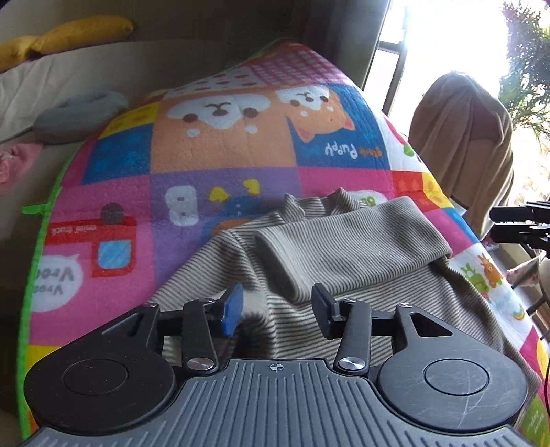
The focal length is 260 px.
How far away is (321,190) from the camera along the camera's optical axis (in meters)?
0.351

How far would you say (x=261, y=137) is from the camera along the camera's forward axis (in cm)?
33.5

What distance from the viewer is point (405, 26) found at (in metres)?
1.773

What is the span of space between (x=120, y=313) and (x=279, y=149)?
0.276 metres

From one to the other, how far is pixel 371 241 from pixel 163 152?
0.896 ft

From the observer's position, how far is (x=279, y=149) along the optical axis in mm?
341

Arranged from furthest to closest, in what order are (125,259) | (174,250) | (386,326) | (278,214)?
(278,214)
(174,250)
(125,259)
(386,326)

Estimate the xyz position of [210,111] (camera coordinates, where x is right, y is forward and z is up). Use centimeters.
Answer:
(-9.3, 33.3, 16.7)

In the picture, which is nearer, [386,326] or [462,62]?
[386,326]

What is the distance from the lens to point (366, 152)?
1.321 ft

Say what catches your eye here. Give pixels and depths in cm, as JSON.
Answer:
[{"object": "bright patchwork play mat", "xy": [220, 158], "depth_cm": 30.7}, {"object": "brown cloth", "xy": [464, 138], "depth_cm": 79.8}]

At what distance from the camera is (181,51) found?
709 mm

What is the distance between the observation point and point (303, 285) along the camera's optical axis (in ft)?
0.693

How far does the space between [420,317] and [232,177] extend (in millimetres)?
264

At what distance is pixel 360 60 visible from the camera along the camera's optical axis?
0.554 metres

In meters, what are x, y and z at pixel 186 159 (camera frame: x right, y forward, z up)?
(-0.108, 0.294, 0.084)

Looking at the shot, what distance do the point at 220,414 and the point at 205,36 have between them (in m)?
1.196

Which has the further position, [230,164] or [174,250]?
[230,164]
